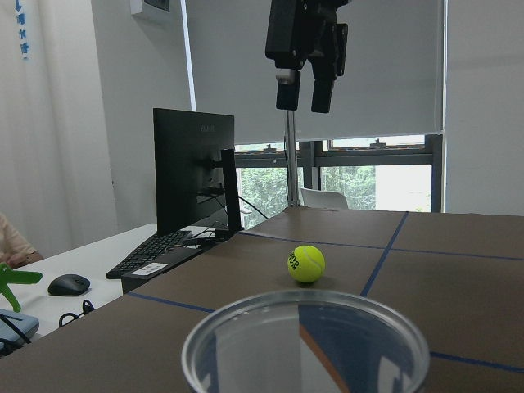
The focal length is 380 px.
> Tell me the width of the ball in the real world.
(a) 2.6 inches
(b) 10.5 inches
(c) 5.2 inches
(a) 2.6 inches
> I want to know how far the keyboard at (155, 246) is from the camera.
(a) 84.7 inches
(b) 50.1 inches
(b) 50.1 inches
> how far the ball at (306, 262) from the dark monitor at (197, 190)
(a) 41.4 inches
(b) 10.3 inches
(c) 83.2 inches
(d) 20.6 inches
(d) 20.6 inches
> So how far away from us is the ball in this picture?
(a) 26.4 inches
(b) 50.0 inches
(a) 26.4 inches
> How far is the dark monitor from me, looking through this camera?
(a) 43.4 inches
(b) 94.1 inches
(a) 43.4 inches
